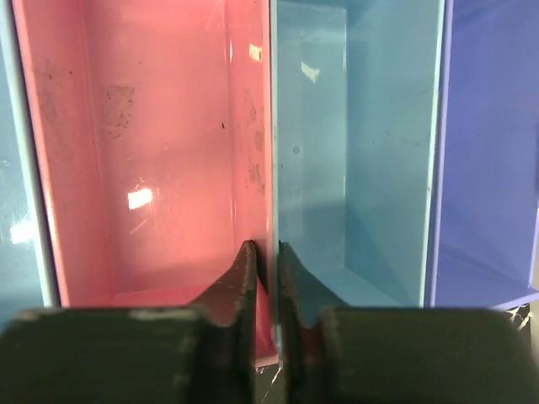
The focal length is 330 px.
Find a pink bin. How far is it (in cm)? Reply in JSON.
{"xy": [148, 90], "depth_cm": 16.4}
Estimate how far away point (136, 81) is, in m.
0.161
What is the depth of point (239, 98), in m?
0.155
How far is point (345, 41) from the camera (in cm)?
19.2
